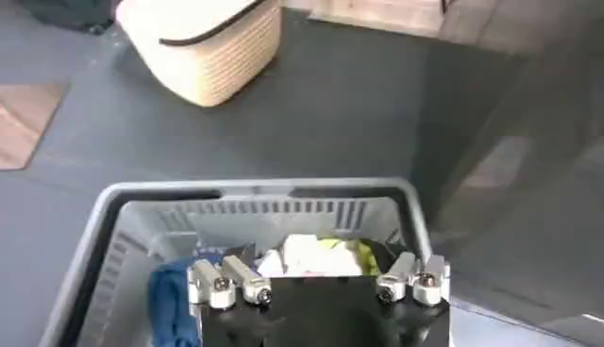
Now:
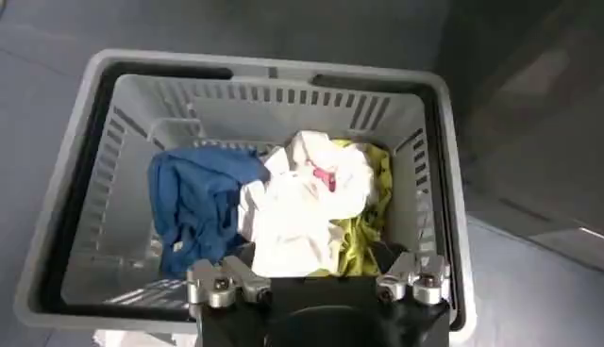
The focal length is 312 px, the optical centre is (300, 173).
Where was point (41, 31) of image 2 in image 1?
[65, 159]
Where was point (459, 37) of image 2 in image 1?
[431, 130]
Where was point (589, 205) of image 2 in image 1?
[578, 290]
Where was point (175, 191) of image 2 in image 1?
[172, 305]
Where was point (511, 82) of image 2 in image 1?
[467, 184]
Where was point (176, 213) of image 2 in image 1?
[174, 326]
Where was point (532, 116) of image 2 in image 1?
[491, 213]
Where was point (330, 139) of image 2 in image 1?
[319, 239]
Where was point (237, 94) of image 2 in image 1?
[228, 209]
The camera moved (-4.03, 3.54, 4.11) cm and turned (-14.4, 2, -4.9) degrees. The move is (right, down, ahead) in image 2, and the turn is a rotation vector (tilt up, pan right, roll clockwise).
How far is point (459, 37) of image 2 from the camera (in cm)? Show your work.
Match in image 1: (431, 130)
Lens distortion: small
Without the rotation = (431, 130) rotated by (14.4, -2, 4.9) degrees = (433, 59)
Disparity in x = 433 - 459 = -26 px
Pixels from centre = 433 - 300 = 133 px
Depth = (focal length × move right - pixels from centre × move ahead) / disparity = (312 × (-4.03) - 133 × 4.11) / (-26) = (-1257.36 - 546.63) / (-26) = -1803.99 / (-26) = 69.4 cm
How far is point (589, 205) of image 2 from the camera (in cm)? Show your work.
Match in image 1: (578, 290)
Lens distortion: small
Without the rotation = (578, 290) rotated by (14.4, -2, 4.9) degrees = (535, 225)
Disparity in x = 535 - 589 = -54 px
Pixels from centre = 535 - 300 = 235 px
Depth = (focal length × move right - pixels from centre × move ahead) / disparity = (312 × (-4.03) - 235 × 4.11) / (-54) = (-1257.36 - 965.85) / (-54) = -2223.21 / (-54) = 41.2 cm
